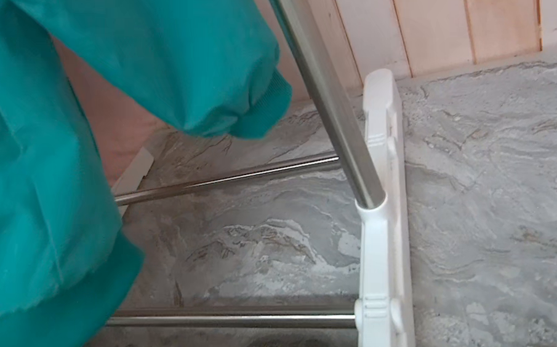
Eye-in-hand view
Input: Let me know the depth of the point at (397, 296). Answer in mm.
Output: About 303 mm.
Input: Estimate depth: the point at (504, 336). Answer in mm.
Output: Roughly 290 mm from the viewpoint.
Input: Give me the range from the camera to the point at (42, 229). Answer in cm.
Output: Roughly 21.1 cm from the viewpoint.
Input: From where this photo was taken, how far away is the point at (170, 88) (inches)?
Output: I'd say 8.3 in.
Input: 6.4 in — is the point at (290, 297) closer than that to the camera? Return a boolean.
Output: false
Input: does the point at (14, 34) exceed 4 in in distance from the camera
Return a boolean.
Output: true
